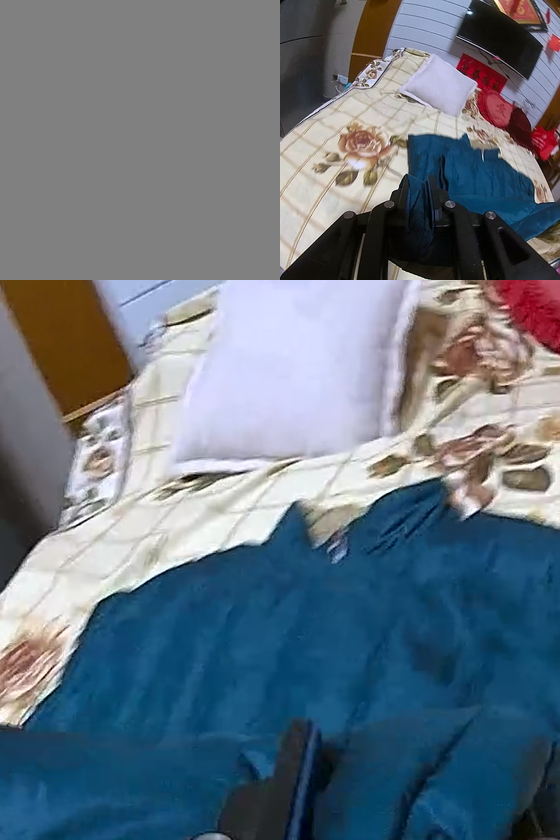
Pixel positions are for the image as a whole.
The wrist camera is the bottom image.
Along the viewing direction, how far away is the white pillow at column 293, row 366, in centimetres?
approximately 87.3 cm
How far from the camera would you say the surface at column 291, row 323 is, in centimetres?
approximately 88.9 cm
How far away from the viewer does the surface at column 121, row 312 sit, in centimetres?
approximately 134.2 cm
How far does the surface at column 208, row 719 lie from the point of view of this shot, in centimetres?
approximately 36.9 cm
What's the depth to the surface at column 516, row 546, in centimetres?
approximately 34.8 cm
How far does the surface at column 427, row 681 lie from the point of view of this shot, in centimetres?
approximately 31.5 cm
How far into the scene is the surface at column 292, row 640, counting from the camera, in centimetres?
approximately 37.9 cm
